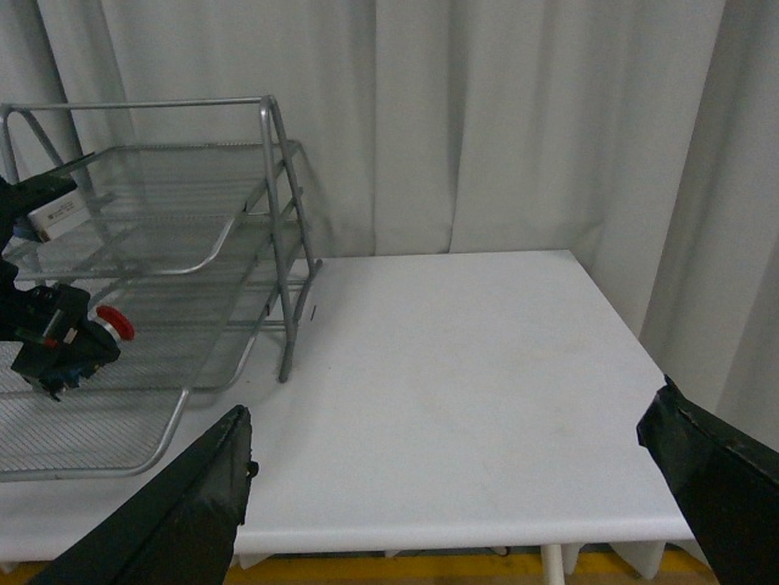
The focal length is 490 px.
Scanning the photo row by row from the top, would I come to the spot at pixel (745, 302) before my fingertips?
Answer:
Yes.
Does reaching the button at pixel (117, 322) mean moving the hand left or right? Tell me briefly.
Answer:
Left, no doubt.
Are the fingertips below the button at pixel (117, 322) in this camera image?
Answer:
Yes.
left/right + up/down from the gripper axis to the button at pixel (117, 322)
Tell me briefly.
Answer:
The gripper should go 22.9 cm left and 14.2 cm down.
